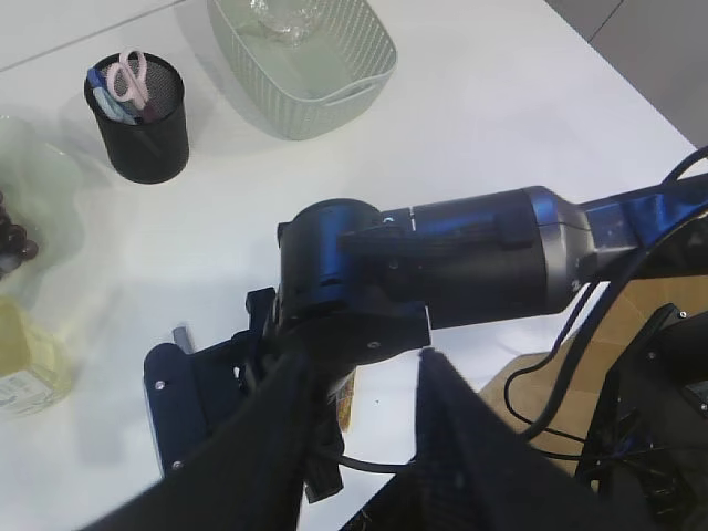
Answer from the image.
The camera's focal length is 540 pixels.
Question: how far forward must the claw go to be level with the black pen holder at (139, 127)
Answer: About 0.383 metres

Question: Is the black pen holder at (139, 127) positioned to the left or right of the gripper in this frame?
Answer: Left

